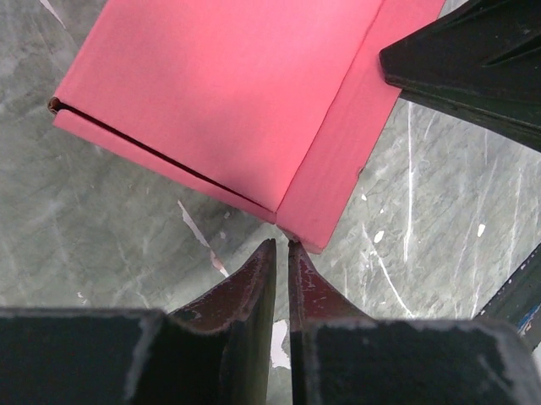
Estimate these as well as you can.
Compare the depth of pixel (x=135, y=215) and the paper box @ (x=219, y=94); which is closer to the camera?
The paper box @ (x=219, y=94)

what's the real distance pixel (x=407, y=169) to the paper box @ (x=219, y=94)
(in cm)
13 cm

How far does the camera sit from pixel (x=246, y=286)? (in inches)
4 in

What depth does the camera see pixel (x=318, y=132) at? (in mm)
141 mm

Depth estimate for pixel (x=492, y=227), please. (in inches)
11 in

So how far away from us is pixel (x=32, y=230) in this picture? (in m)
0.13 m

